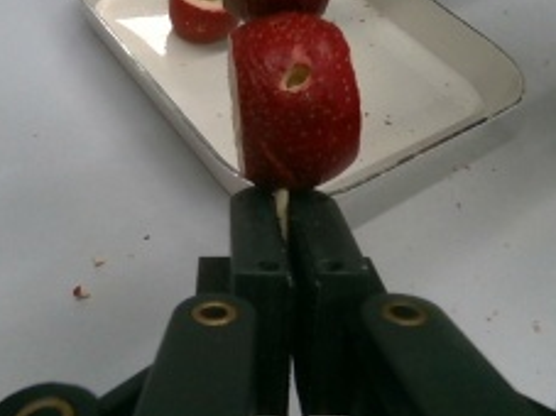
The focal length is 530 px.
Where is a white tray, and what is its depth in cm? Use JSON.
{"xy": [437, 77], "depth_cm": 23.4}
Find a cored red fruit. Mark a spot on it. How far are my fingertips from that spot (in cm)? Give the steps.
Where the fingertips would meet: pixel (268, 233), depth ≈ 11.4 cm
Cored red fruit: pixel (292, 77), depth ≈ 8.7 cm
Ahead = object depth − fingertip depth = 8.7 − 11.4 = -2.7 cm
Right of the fingertips ≈ 0.2 cm
Down from the fingertips ≈ -2.7 cm
Distance = √(ahead² + right² + down²) = √((-2.7)² + 0.2² + (-2.7)²) = 3.8 cm
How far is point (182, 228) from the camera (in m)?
0.162
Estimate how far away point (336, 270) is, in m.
0.076
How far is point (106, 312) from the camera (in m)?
0.141
